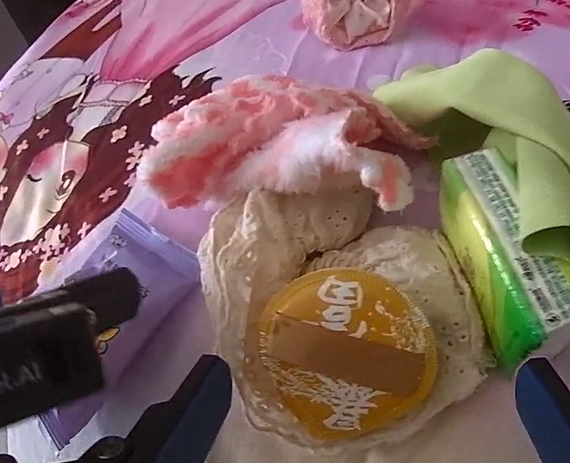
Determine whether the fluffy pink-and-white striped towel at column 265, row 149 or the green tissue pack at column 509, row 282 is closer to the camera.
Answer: The closer one is the green tissue pack.
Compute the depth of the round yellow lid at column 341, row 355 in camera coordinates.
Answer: Estimated at 11.6 cm.
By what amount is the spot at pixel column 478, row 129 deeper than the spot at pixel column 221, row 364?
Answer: Approximately 3.1 cm.
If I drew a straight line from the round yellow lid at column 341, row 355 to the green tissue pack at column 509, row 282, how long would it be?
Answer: approx 5.0 cm
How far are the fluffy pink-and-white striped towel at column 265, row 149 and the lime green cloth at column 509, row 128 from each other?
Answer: Around 8.2 cm, point to point.
